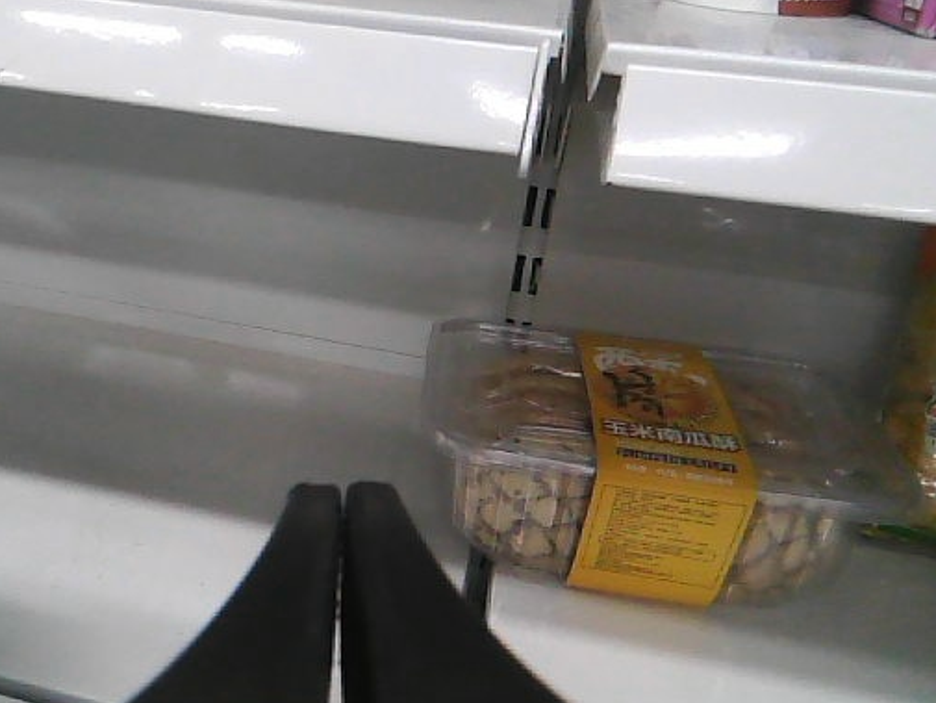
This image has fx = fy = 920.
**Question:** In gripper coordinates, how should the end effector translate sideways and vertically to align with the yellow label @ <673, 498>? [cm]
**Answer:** It's 15.9 centimetres to the right and 16.3 centimetres down.

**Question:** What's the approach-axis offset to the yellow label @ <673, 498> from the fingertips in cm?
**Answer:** Approx. 27.6 centimetres.

